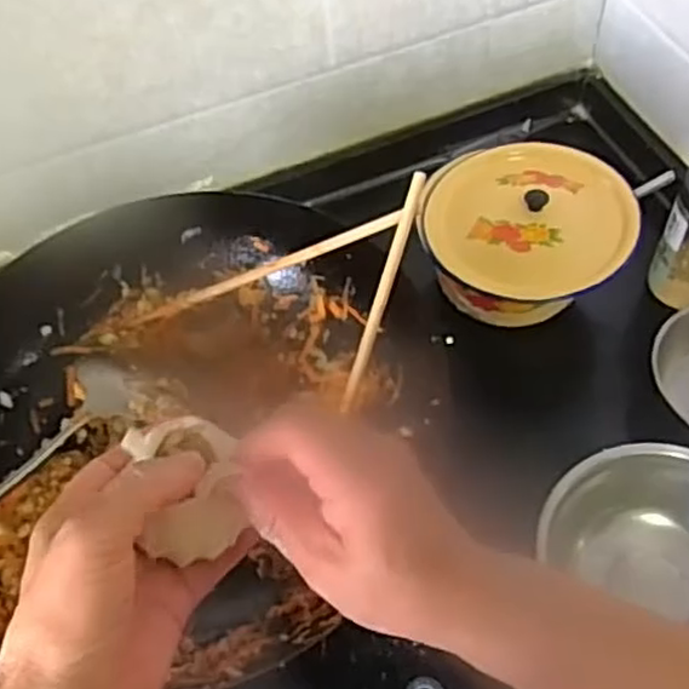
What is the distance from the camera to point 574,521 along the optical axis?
0.577 m

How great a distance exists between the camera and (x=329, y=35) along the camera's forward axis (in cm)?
67.8

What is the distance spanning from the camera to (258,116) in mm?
710

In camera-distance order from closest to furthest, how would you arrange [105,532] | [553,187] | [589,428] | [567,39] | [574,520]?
1. [105,532]
2. [574,520]
3. [553,187]
4. [589,428]
5. [567,39]

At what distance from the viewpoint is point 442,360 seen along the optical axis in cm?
69.1

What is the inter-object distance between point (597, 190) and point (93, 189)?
0.423m

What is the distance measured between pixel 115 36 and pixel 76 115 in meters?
0.073

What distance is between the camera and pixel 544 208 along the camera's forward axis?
64.9cm

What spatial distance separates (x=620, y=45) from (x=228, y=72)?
0.383 m

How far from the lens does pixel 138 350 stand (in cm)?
58.3

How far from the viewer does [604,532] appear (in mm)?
585

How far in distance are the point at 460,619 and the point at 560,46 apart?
650 millimetres

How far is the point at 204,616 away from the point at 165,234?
0.258 meters

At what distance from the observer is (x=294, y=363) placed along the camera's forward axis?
582 mm

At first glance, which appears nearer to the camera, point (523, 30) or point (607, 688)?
point (607, 688)

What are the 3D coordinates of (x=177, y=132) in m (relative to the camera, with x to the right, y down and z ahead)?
(-0.142, -0.180, 0.693)

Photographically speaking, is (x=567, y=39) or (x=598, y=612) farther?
(x=567, y=39)

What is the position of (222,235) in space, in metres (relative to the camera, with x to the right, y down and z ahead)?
(-0.087, -0.078, 0.584)

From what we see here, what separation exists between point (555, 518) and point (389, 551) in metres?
0.295

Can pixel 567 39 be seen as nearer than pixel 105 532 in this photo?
No

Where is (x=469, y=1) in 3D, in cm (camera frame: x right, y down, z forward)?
(11.1, -30.5, 71.4)

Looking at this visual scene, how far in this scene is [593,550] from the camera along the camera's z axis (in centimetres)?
58.7

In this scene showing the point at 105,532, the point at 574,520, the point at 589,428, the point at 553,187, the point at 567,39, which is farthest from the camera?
the point at 567,39
